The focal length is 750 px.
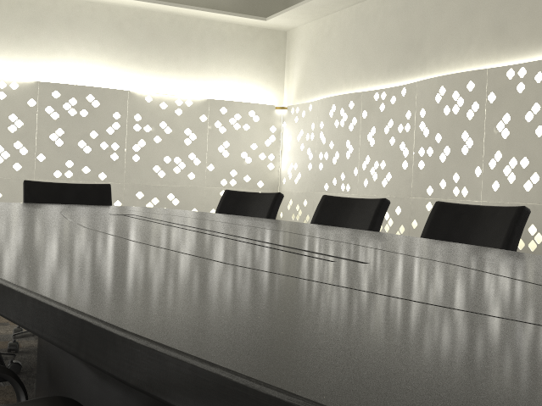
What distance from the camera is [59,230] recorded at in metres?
1.70

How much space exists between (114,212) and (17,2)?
294cm

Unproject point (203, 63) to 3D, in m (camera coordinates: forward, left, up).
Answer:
(5.67, 0.51, 1.05)

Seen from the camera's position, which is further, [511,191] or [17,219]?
[511,191]

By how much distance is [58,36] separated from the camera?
5248mm

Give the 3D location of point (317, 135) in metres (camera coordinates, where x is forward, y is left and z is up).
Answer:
(5.25, -0.33, 0.47)

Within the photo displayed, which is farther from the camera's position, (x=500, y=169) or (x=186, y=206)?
(x=186, y=206)

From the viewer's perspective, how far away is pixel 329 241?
1.70m

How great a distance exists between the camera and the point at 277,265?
44.3 inches

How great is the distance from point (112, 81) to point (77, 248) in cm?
432

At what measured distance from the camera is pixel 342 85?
16.7 feet

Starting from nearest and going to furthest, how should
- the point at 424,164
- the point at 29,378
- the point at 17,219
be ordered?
the point at 17,219, the point at 29,378, the point at 424,164

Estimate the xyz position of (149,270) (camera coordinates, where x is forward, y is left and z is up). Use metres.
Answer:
(0.99, 0.16, -0.09)

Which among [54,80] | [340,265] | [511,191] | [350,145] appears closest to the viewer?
[340,265]

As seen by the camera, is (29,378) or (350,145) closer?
(29,378)

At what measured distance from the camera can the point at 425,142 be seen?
4.08 metres

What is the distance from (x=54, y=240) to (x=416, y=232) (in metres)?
2.97

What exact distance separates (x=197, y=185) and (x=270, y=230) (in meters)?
3.50

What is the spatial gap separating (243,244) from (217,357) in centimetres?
102

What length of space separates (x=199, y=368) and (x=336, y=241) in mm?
1266

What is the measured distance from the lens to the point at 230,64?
576 centimetres

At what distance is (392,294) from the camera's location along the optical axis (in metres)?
0.86

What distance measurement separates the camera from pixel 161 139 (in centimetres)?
542
